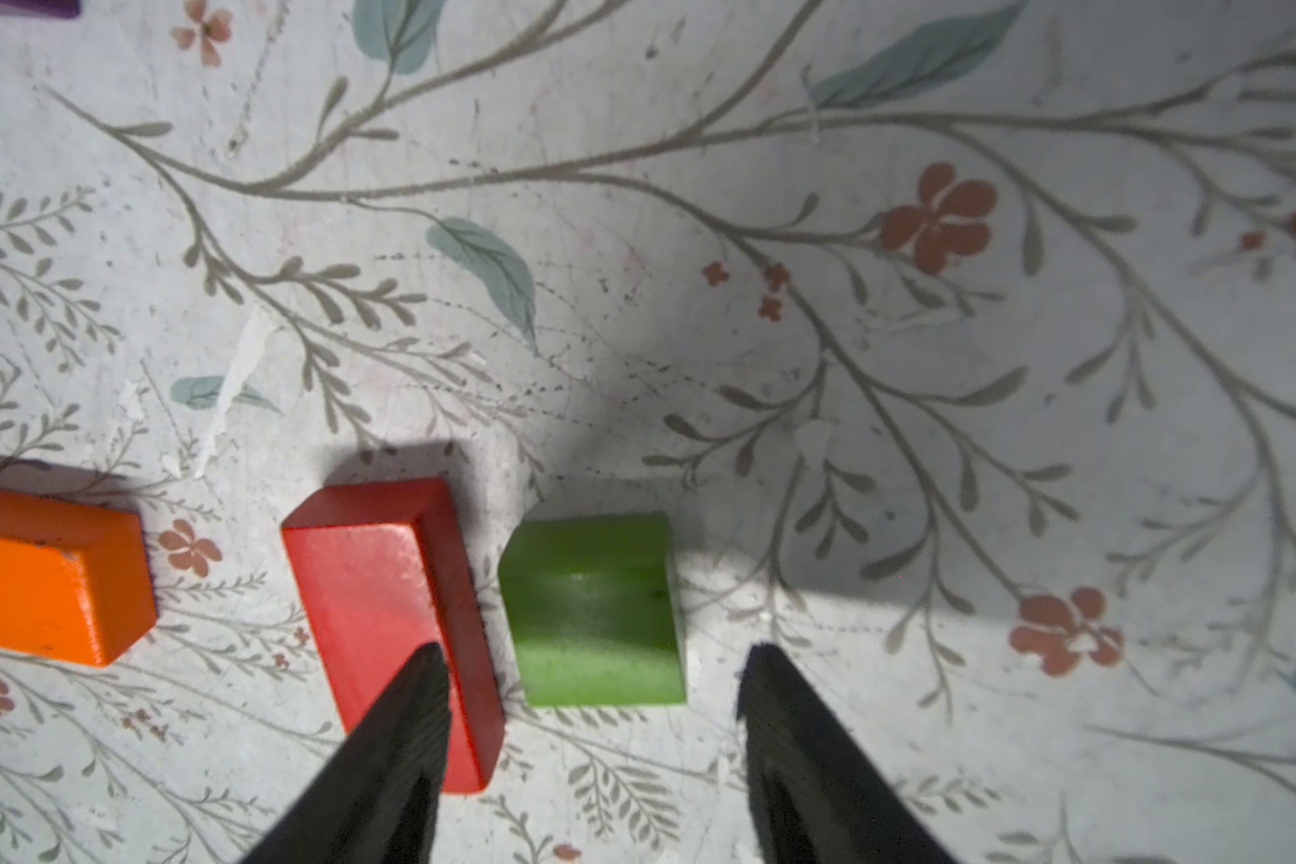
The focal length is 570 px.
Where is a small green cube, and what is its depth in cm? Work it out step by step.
Location: (586, 585)
Edge pixels: (509, 621), (674, 606)
Size in the image = √((674 − 509)² + (621 − 606)²) = 166 px
Physical size ≈ 2.9 cm
Depth = focal length × physical size ÷ size in the image = 570 × 2.9 ÷ 166 = 10.0 cm
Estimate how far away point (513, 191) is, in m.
0.097
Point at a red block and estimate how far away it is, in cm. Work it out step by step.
Location: (372, 540)
Edge pixels: (323, 661), (480, 619)
Size in the image = √((480 − 323)² + (661 − 619)²) = 163 px
Physical size ≈ 3.1 cm
Depth = focal length × physical size ÷ size in the image = 570 × 3.1 ÷ 163 = 10.8 cm
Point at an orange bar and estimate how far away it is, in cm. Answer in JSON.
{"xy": [14, 571], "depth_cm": 11.9}
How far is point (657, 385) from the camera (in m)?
0.102
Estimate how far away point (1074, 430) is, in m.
0.094
